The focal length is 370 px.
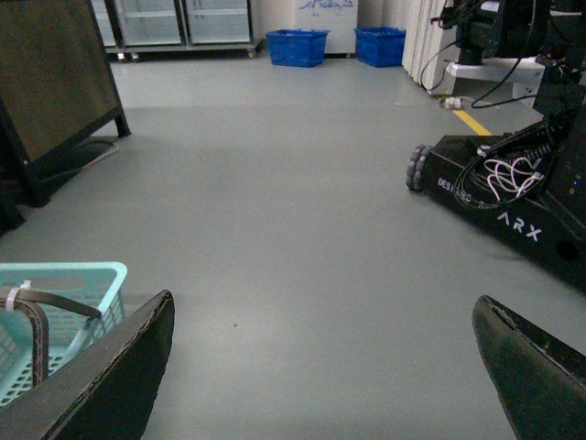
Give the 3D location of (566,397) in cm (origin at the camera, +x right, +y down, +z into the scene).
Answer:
(5.3, 3.3, 7.0)

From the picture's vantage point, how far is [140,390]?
0.080 m

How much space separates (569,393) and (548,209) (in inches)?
33.59

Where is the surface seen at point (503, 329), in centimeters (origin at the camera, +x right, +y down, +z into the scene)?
(5.0, 2.5, 8.6)

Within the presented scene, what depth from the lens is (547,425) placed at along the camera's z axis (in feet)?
0.244

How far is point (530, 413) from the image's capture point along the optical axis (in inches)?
3.08

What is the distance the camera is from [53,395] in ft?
0.205

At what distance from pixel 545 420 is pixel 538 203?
0.893m

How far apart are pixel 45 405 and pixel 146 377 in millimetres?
24

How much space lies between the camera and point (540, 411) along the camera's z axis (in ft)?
0.250

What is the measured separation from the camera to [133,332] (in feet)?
0.259

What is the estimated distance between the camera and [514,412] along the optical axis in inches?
3.21

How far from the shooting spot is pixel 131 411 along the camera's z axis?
0.078 meters

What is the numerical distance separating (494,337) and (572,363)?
18 mm

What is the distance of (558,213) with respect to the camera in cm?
73.8

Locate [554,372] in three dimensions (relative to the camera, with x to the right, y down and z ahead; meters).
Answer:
(0.052, 0.030, 0.072)
